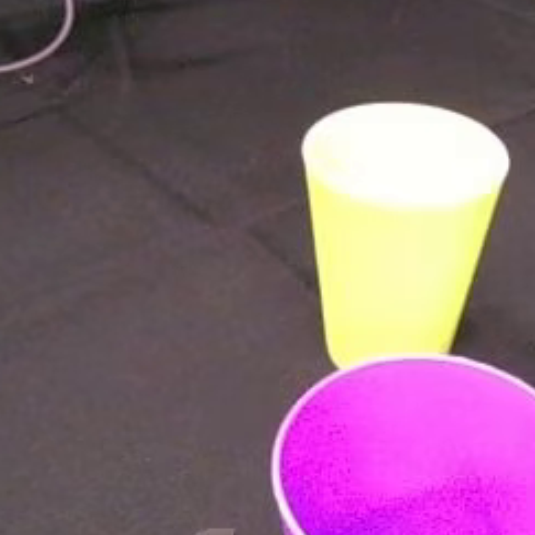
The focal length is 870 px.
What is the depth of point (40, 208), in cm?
37.9
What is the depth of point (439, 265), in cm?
26.3
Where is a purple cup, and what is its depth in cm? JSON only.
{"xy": [434, 485], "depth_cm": 19.1}
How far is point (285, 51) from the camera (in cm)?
52.3
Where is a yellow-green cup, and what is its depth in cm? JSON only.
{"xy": [401, 203], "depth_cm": 24.2}
